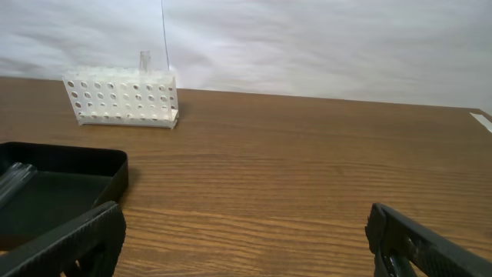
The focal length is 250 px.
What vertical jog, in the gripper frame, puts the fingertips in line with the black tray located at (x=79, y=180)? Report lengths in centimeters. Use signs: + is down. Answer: +13.9
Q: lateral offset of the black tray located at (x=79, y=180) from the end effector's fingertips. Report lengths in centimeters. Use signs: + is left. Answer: +23.4
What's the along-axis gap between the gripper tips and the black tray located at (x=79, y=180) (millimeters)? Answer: 202
